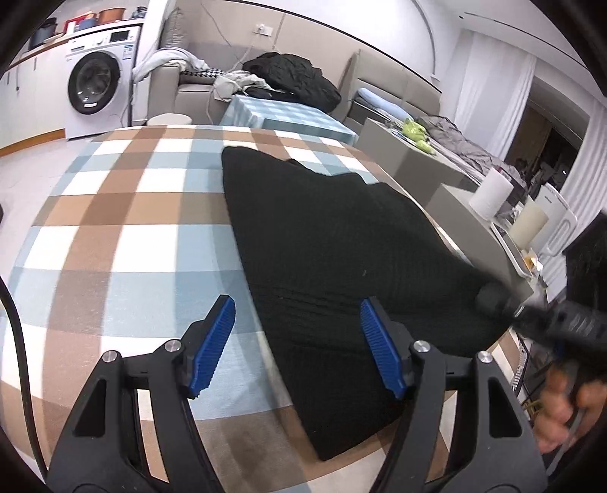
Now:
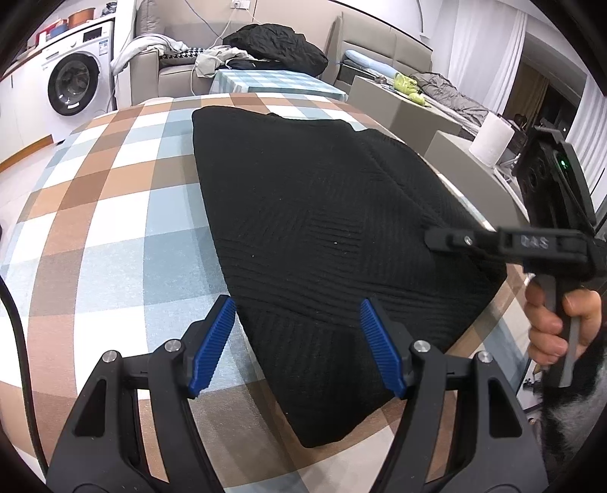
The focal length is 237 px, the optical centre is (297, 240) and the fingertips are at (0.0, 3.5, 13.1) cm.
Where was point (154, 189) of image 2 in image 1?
[181, 224]
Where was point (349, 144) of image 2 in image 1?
[361, 197]
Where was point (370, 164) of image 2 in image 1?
[379, 216]
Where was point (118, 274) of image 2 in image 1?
[149, 305]
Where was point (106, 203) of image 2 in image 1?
[132, 230]
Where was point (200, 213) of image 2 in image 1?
[228, 256]
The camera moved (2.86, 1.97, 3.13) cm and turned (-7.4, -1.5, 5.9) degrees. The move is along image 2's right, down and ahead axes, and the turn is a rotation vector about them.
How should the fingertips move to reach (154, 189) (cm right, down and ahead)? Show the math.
In image 1: (181, 224)
Lens distortion: too large to triangulate
Depth: about 23.6 cm
Right of the camera: about -16.7 cm
Down from the camera: about -6.0 cm
Offset = (right, down, depth) - fingertips = (-16.7, -6.0, 23.6) - (0.0, 3.5, 13.1) = (-16.7, -9.5, 10.5) cm
Would closing now pinch that exact spot? no
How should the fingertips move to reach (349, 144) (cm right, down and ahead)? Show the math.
In image 1: (361, 197)
Lens distortion: too large to triangulate
Depth: about 30.8 cm
Right of the camera: about 7.4 cm
Down from the camera: about -13.6 cm
Offset = (right, down, depth) - fingertips = (7.4, -13.6, 30.8) - (0.0, 3.5, 13.1) = (7.4, -17.1, 17.7) cm
Would closing now pinch that exact spot? no
